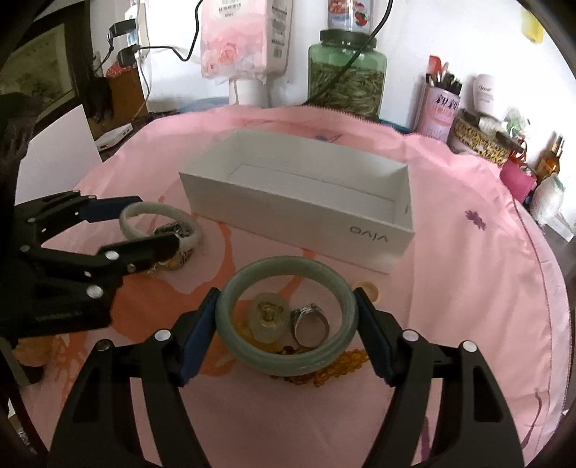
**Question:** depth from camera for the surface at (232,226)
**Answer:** 18.9 cm, roughly.

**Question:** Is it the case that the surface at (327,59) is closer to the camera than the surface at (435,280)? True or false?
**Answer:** False

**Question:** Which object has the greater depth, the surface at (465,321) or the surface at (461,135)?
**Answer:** It's the surface at (461,135).

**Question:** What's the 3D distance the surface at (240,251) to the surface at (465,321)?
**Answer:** I get 19.0 cm.

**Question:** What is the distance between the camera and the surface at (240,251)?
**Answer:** Looks like 17.1 cm.

